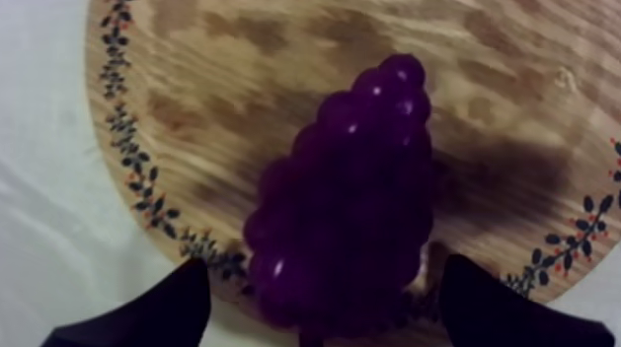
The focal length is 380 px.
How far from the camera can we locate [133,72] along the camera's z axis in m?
0.20

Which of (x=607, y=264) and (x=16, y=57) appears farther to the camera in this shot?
(x=16, y=57)

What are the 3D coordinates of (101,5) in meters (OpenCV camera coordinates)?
(-0.132, -0.106, 0.197)

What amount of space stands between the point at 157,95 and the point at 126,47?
0.123 feet

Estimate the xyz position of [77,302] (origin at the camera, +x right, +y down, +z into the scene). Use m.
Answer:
(-0.197, 0.108, 0.265)

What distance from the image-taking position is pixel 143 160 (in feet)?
0.69

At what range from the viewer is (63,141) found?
9.05 inches

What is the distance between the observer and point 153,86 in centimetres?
19.9

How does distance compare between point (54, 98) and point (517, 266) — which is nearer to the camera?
point (517, 266)

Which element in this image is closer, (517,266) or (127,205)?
(517,266)

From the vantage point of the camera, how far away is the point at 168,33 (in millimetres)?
190

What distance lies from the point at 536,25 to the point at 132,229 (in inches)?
10.16

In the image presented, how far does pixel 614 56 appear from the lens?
0.14 metres

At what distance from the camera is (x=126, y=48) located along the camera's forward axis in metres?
0.20

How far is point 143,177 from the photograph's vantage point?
213 millimetres

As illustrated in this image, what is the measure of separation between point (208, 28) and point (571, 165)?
19.6 centimetres

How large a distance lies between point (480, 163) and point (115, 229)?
22.6 cm

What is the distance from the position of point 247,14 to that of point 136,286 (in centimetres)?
19.2

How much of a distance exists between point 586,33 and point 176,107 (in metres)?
0.22

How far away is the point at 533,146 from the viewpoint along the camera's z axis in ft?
0.52

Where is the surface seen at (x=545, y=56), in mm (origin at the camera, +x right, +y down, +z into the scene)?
(110, -55, 148)
